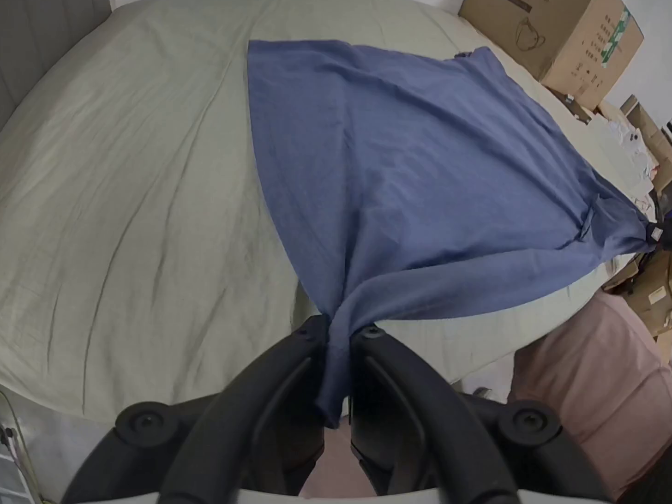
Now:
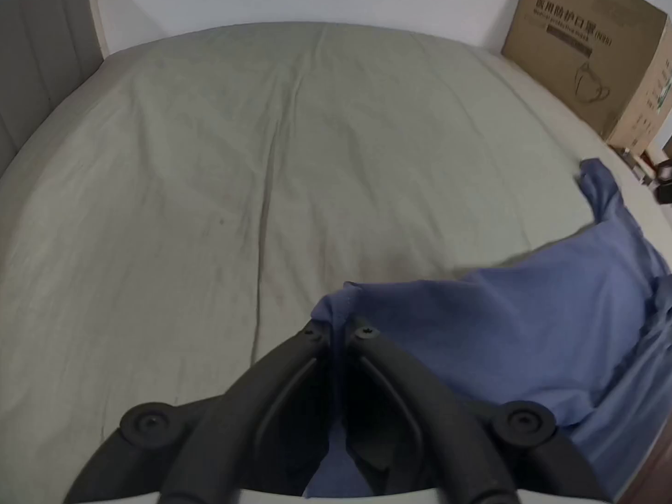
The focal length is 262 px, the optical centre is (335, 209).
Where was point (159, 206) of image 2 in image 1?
[170, 67]
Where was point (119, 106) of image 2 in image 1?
[137, 33]
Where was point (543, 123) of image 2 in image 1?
[460, 52]
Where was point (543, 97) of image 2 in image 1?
[480, 42]
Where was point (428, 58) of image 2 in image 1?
[372, 7]
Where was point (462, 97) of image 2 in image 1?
[385, 28]
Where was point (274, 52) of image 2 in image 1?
[250, 1]
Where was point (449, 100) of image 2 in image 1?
[371, 29]
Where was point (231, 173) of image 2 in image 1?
[214, 53]
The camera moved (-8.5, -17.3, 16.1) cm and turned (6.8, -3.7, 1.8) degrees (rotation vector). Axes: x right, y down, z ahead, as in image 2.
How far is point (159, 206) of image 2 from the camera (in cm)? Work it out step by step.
In image 1: (170, 67)
Lens distortion: too large to triangulate
Estimated depth ≈ 20.4 cm
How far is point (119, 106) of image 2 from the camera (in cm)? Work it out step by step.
In image 1: (137, 33)
Lens distortion: too large to triangulate
Estimated depth ≈ 31.6 cm
